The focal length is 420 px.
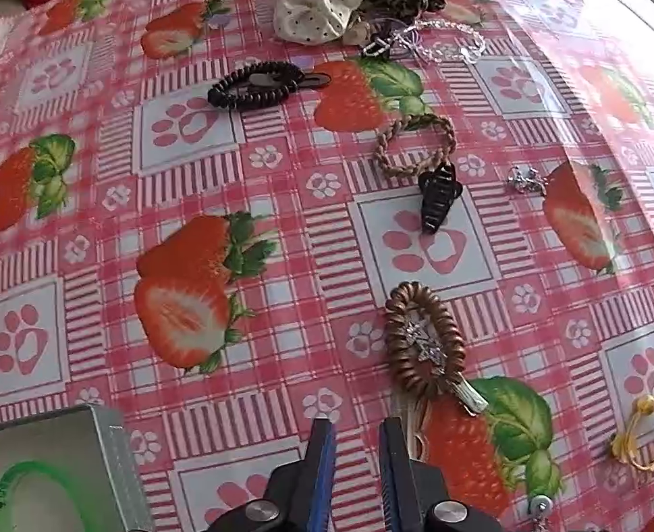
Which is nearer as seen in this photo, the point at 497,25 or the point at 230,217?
the point at 230,217

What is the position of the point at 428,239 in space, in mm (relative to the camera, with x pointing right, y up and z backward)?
(57, 16, -233)

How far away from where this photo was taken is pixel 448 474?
0.184 m

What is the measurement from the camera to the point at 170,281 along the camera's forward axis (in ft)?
0.718

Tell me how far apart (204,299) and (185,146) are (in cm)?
10.5

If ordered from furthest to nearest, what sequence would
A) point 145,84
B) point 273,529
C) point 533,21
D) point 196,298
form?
point 533,21, point 145,84, point 196,298, point 273,529

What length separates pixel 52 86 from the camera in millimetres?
284

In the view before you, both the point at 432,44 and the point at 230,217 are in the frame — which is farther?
the point at 432,44

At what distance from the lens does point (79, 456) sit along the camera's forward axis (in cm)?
17.3

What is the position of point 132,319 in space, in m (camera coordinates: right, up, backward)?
(-0.107, -0.026, -0.210)

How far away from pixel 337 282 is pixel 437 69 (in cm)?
19.2

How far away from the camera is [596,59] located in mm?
322

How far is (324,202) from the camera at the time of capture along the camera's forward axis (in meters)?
0.239

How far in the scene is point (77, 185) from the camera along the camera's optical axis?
24.2cm

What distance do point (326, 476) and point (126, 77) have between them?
0.324 m

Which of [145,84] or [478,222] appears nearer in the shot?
[478,222]

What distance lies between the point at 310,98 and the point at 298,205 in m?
0.087

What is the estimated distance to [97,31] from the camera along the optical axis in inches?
12.29

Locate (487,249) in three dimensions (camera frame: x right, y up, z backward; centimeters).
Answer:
(9.4, 1.1, -23.2)

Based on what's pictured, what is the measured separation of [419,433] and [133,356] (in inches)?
6.13

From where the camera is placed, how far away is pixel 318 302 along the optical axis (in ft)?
0.710

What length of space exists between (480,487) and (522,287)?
116 mm

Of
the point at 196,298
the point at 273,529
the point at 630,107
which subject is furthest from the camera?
the point at 630,107
